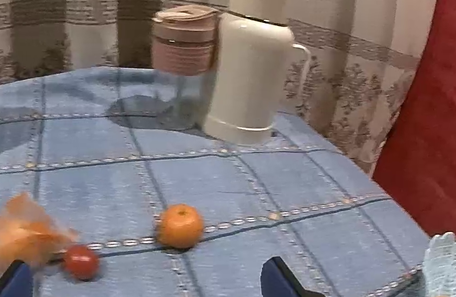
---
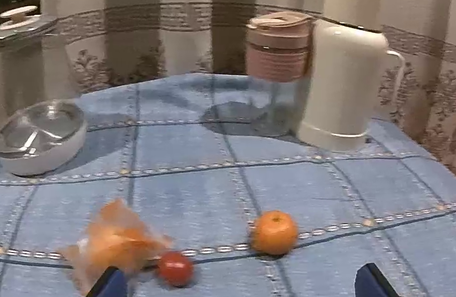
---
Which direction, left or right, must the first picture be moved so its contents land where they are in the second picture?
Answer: right
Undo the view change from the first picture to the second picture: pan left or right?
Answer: right
